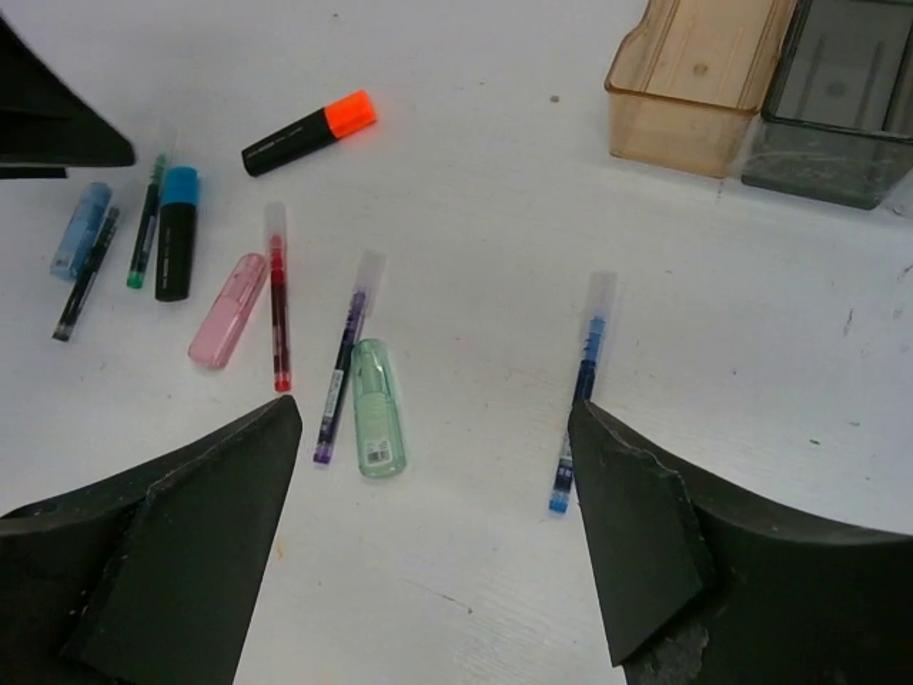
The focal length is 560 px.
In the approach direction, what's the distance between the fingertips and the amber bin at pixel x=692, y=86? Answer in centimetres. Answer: 28.0 cm along the approach axis.
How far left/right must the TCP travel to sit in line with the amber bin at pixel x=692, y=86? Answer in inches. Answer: Approximately 6.2 in right.
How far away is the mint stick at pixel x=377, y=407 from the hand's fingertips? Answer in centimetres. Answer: Distance is 19.0 cm.
